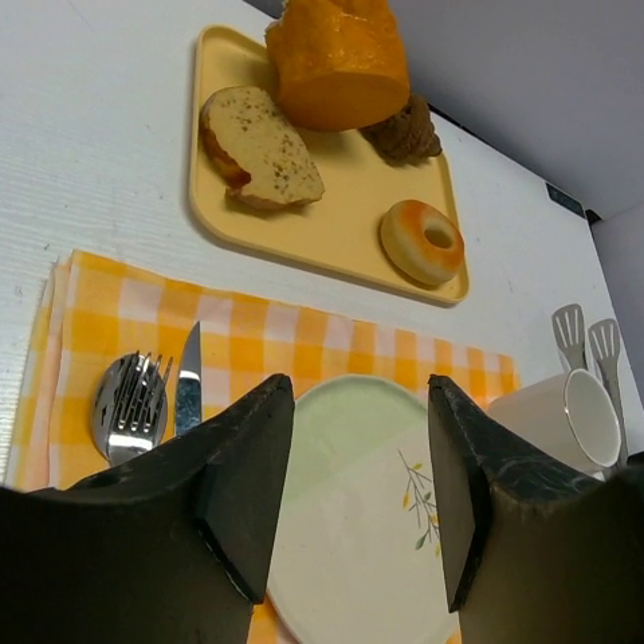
With the bread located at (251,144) as the reference, is the donut to its left or right in the image?
(a) left
(b) right
Answer: (b) right
From what you can see, is the donut too wide to fit between fingers opened to 20 centimeters?
(a) No
(b) Yes
Answer: (a) No
Could you work out how the bread located at (251,144) must move to reach the yellow tray located at (329,235), in terms of the camera's left/right, up/down and forward/back?
(a) 5.7 centimeters right, 6.4 centimeters down, 5.5 centimeters forward
(b) 5.7 centimeters right, 6.4 centimeters up, 5.5 centimeters forward
(c) 5.7 centimeters left, 6.4 centimeters down, 5.5 centimeters forward
(d) 5.7 centimeters left, 6.4 centimeters up, 5.5 centimeters forward
Answer: (a) 5.7 centimeters right, 6.4 centimeters down, 5.5 centimeters forward
